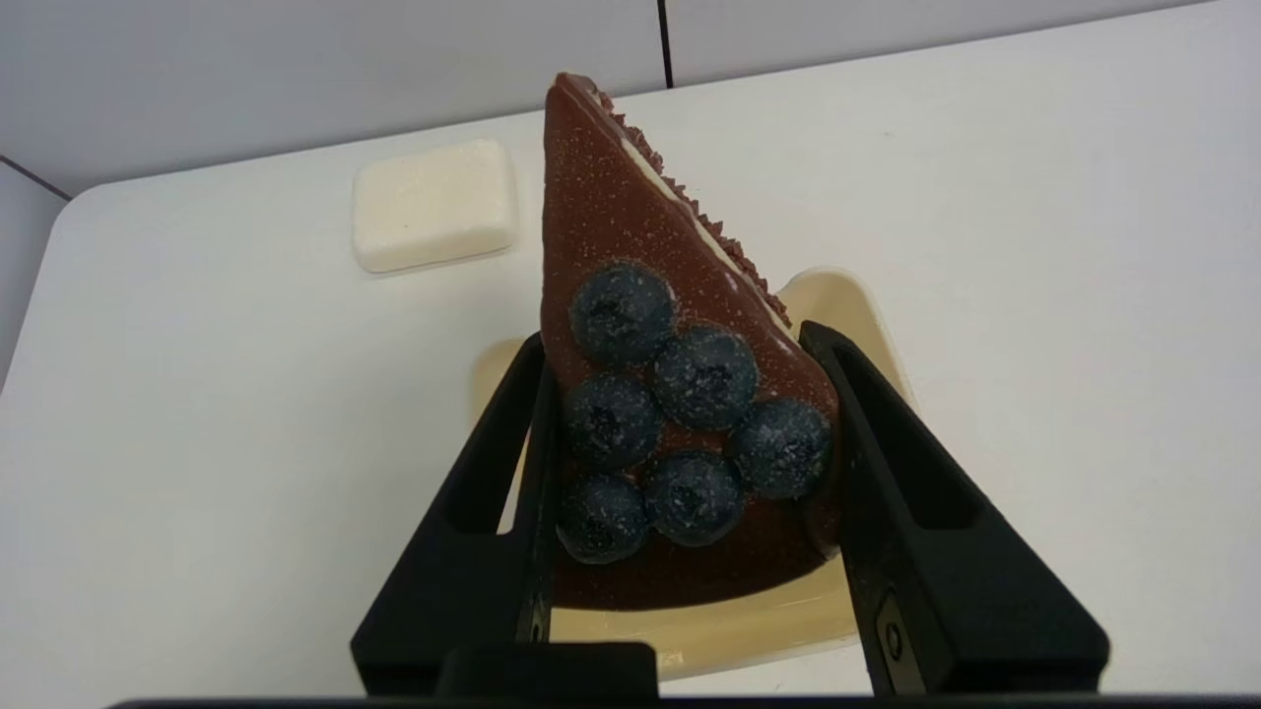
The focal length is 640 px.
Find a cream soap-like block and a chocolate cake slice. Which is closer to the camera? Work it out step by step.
Cream soap-like block: pixel (434, 203), depth ~ 34.1 cm
Chocolate cake slice: pixel (669, 393), depth ~ 10.7 cm
Depths: 10.7 < 34.1
Closer to the camera: chocolate cake slice
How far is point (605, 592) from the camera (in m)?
0.119
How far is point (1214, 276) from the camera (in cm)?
29.9
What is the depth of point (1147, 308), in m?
0.298
